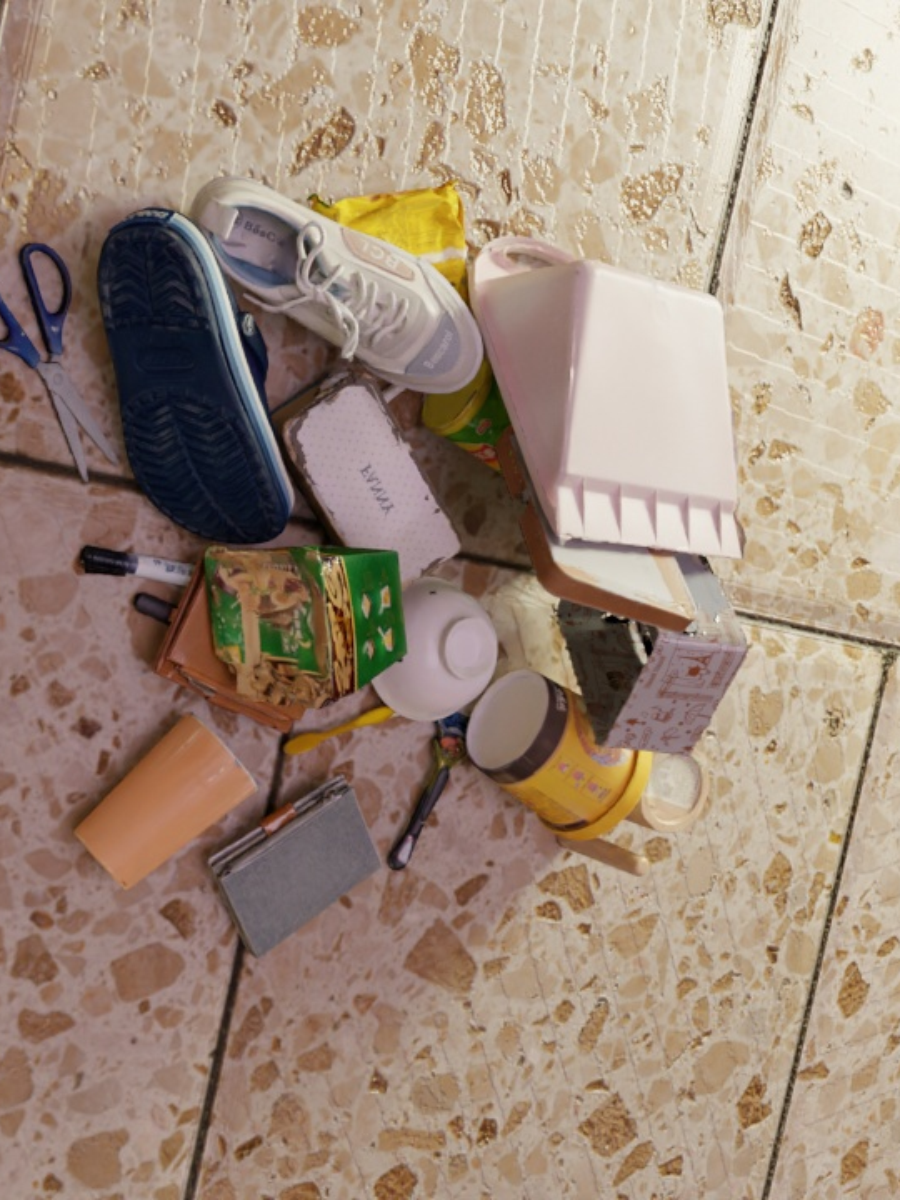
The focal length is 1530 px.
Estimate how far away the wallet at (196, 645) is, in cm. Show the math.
Edges: (188, 584), (288, 732)
Physical size ≈ 13.4 cm
Size in pixels = √((288 − 188)² + (732 − 584)²) = 179 px
Depth = focal length × physical size ÷ size in pixels = 1530 × 13.4 ÷ 179 = 114.5 cm
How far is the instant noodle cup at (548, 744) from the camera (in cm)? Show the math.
Edges: (481, 696), (629, 816)
Physical size ≈ 15.7 cm
Size in pixels = √((629 − 481)² + (816 − 696)²) = 191 px
Depth = focal length × physical size ÷ size in pixels = 1530 × 15.7 ÷ 191 = 125.8 cm
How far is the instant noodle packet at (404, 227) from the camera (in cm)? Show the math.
Edges: (307, 198), (467, 293)
Physical size ≈ 14.2 cm
Size in pixels = √((467 − 307)² + (293 − 198)²) = 186 px
Depth = focal length × physical size ÷ size in pixels = 1530 × 14.2 ÷ 186 = 116.8 cm
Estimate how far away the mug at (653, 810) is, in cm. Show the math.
Edges: (587, 858), (697, 759)
Physical size ≈ 12.8 cm
Size in pixels = √((697 − 587)² + (858 − 759)²) = 148 px
Depth = focal length × physical size ÷ size in pixels = 1530 × 12.8 ÷ 148 = 132.3 cm
